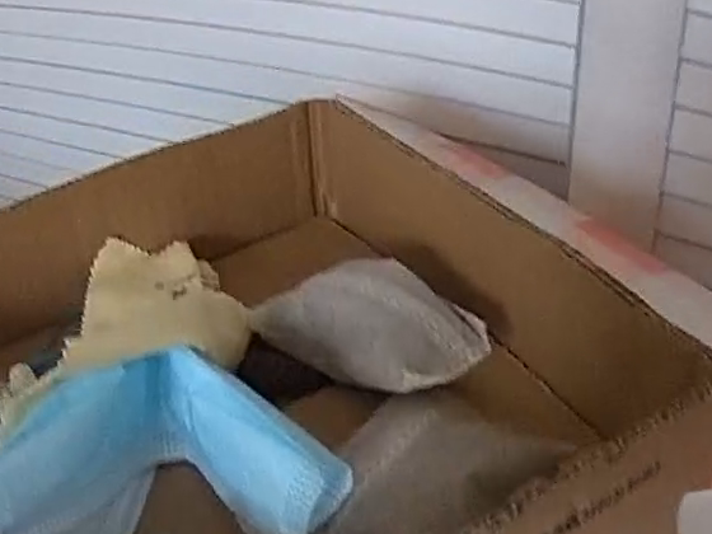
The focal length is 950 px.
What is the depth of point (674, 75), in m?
0.432
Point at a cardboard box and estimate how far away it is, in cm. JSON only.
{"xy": [307, 188], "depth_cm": 44.7}
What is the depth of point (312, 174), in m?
0.444
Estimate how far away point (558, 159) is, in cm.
53.8
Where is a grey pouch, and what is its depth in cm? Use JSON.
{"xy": [370, 326], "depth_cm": 33.1}
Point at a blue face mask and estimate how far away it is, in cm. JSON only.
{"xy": [52, 510], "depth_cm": 26.1}
